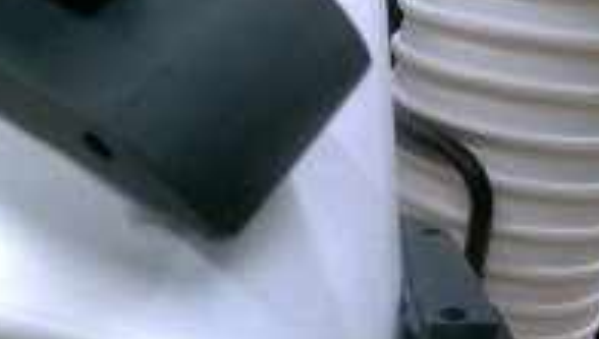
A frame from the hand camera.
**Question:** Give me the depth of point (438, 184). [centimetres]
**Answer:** 19.3 centimetres

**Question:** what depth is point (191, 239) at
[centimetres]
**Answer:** 6.0 centimetres

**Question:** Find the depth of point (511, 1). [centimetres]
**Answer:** 17.1 centimetres

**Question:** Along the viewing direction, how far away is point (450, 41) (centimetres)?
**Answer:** 18.2 centimetres

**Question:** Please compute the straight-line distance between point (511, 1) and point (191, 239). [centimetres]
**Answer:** 13.7 centimetres

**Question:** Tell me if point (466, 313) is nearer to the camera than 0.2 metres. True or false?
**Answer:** true

